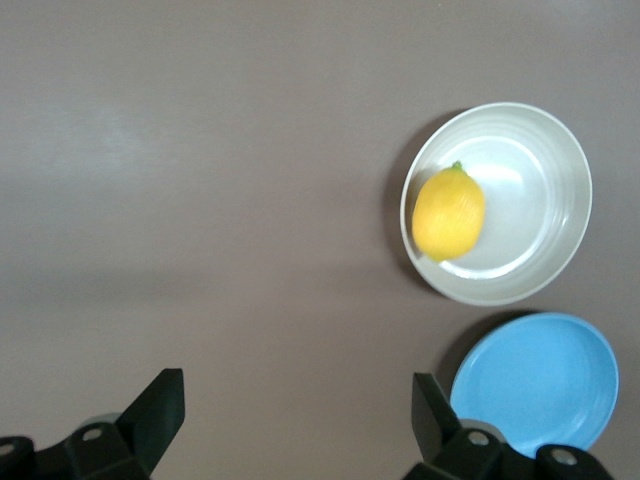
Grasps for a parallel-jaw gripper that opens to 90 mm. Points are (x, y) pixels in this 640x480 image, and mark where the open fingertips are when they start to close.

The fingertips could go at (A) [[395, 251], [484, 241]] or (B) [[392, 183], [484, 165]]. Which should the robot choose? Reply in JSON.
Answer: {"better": "A", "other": "slips"}

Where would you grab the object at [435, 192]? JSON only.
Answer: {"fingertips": [[397, 210], [487, 212]]}

